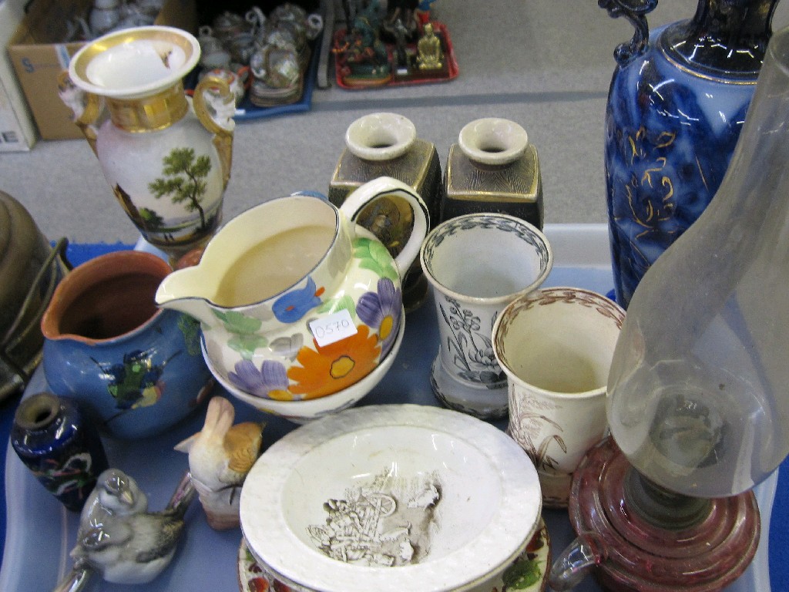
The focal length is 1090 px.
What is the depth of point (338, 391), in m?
0.739
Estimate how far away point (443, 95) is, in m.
1.780
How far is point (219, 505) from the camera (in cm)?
74.2
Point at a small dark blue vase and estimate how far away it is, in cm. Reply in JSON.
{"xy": [58, 448], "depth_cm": 72.5}
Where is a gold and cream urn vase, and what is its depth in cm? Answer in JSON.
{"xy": [156, 132], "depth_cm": 81.6}
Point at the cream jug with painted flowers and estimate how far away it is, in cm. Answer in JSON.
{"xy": [303, 290], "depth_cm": 70.0}
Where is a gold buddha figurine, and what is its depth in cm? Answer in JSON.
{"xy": [429, 51], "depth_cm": 179.9}
